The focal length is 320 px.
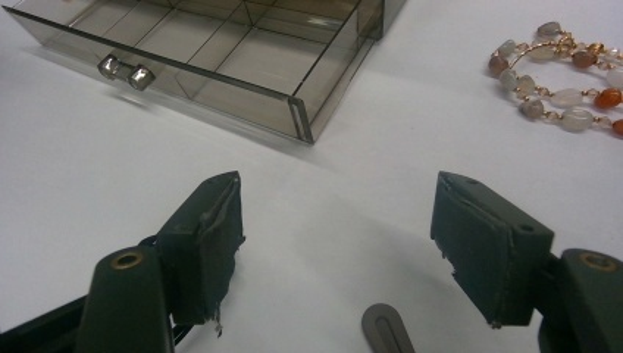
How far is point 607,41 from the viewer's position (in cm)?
16.0

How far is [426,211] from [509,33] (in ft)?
0.394

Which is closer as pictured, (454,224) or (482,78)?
(454,224)

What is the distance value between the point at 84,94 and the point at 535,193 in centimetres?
24.7

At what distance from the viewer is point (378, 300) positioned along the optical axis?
0.375 feet

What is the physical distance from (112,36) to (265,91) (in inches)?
6.52

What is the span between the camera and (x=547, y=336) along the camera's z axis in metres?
0.060

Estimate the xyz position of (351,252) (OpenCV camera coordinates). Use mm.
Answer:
(16, 30, 125)

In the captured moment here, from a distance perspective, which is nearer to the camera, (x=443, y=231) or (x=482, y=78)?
(x=443, y=231)

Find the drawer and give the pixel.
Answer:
(222,66)

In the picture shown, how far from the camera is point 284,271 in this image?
12.4cm

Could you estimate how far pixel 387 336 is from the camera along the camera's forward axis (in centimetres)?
10.6

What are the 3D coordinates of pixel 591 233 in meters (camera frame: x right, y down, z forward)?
(0.103, 0.021, 0.116)

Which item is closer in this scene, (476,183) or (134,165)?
(476,183)

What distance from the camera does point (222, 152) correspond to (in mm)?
159

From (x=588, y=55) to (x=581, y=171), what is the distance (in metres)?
0.064

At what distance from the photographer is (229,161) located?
0.155 meters

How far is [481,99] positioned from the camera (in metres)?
0.154
